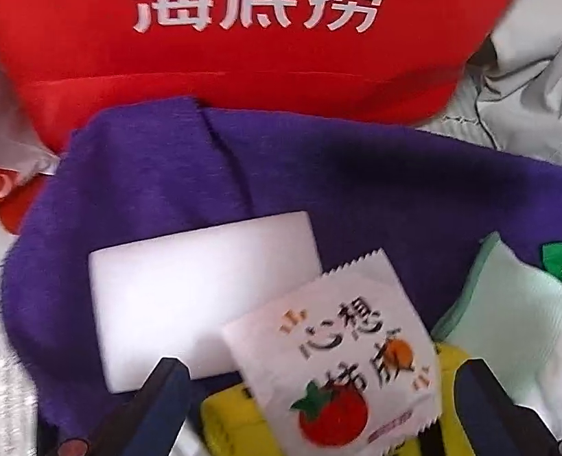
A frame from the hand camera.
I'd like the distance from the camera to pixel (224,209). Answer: 18.4 cm, roughly.
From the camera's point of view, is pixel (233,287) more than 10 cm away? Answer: Yes.
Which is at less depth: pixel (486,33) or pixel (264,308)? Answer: Looks like pixel (264,308).
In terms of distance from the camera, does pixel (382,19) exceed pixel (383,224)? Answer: No.
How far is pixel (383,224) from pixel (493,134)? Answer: ~11.8 cm
